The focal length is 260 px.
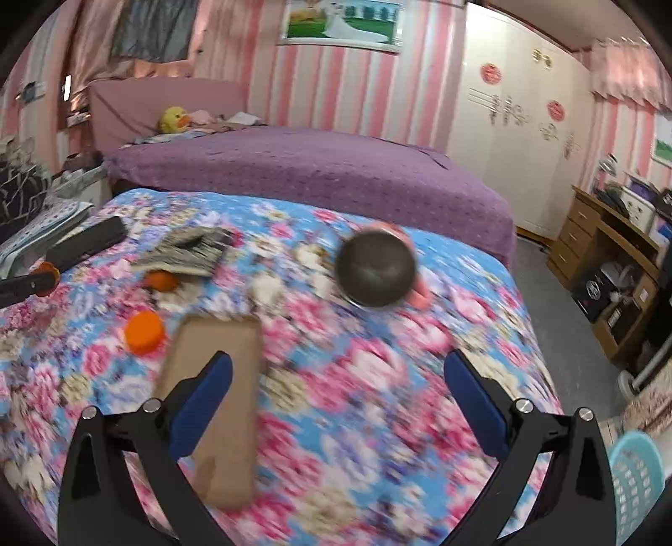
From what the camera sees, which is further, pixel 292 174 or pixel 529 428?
pixel 292 174

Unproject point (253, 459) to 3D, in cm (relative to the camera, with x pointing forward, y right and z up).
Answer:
(11.6, -4.8, -10.5)

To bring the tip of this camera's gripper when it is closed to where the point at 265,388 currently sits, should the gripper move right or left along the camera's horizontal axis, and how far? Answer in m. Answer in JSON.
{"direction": "left", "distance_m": 0.049}

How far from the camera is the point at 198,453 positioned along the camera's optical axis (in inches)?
4.33

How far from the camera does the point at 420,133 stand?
2338 millimetres

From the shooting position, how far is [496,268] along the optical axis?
1.073ft

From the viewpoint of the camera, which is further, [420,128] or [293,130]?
[420,128]

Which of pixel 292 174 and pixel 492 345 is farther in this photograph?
pixel 292 174

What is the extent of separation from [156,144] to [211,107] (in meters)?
1.17

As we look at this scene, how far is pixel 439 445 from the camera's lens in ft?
0.44

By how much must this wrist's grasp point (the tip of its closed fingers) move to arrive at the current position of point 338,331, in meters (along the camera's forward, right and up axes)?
(0.081, 0.000, -0.009)

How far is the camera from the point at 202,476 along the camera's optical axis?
99 mm

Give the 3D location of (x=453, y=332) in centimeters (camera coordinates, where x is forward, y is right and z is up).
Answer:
(21.7, 10.7, -5.2)

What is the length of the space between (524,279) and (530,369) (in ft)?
5.33

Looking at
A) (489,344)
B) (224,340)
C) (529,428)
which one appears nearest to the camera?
(529,428)

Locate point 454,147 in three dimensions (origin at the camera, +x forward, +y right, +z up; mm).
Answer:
(1840, 1002, 1088)

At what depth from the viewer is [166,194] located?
0.40 m

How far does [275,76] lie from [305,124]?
71.7 centimetres

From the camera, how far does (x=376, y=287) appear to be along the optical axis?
9.83 inches

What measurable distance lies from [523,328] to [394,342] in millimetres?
170

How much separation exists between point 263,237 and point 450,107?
2.39 m

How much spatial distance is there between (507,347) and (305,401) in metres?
0.19

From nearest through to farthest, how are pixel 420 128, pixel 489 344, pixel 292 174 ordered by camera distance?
pixel 489 344
pixel 292 174
pixel 420 128

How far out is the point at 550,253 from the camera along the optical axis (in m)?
1.63

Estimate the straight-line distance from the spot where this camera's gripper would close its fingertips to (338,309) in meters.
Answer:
0.10

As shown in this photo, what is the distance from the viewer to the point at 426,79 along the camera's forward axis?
6.521ft

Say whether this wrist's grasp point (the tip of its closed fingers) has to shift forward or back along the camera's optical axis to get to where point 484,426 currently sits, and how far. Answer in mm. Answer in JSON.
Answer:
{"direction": "back", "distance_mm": 62}
